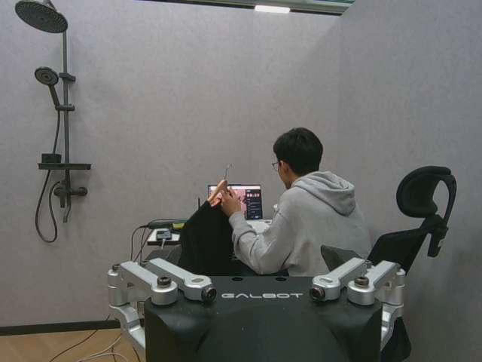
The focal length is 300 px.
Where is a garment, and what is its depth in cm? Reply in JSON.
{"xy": [318, 213], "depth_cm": 102.4}
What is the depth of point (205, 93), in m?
1.962
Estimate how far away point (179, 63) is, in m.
1.928
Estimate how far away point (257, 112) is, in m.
2.018
